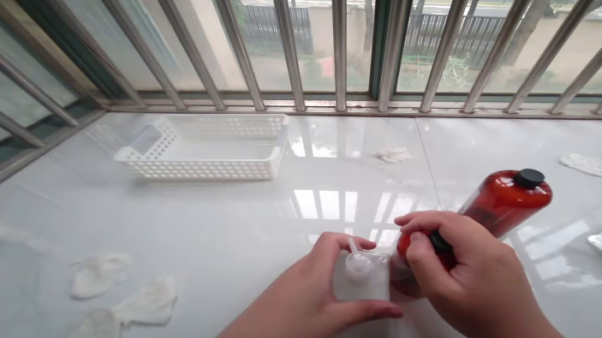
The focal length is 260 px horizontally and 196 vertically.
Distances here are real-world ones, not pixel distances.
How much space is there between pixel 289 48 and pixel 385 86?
8.63 inches

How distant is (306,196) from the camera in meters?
1.395

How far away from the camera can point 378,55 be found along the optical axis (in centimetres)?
56.2

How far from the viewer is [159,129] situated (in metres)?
0.568

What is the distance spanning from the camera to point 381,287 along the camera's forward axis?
272 mm

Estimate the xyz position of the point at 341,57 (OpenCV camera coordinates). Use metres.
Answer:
(0.082, -0.287, 0.507)

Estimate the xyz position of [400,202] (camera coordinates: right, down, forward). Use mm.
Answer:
(362, 161, 910)

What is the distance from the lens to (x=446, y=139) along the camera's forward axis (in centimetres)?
61.3

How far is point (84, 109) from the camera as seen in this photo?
751 millimetres

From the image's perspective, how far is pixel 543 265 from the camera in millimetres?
1150

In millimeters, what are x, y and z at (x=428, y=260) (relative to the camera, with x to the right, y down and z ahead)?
(104, 98, 202)

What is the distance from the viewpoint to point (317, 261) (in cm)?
24.9

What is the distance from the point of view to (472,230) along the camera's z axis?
19.6 centimetres
